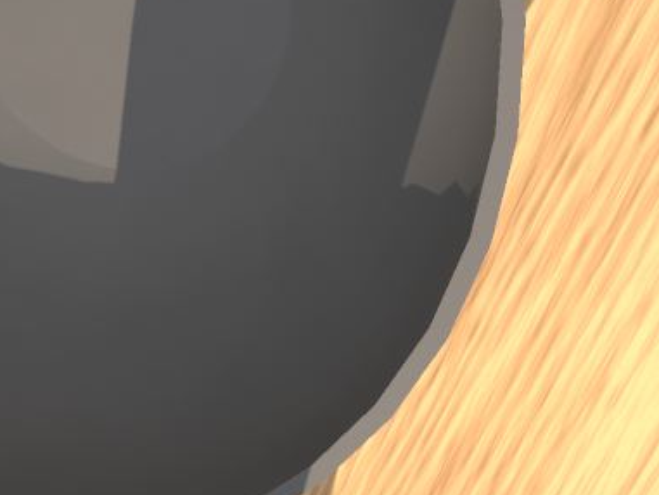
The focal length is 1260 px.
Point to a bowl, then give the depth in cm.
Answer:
(64, 167), 25.9 cm

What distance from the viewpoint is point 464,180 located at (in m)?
0.193

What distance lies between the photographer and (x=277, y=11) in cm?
23.8

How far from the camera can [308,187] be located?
0.782 feet

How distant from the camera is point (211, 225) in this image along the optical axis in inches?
9.85

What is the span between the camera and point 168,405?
0.232m

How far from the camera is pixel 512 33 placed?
0.161m

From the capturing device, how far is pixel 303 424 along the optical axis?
20.5 cm
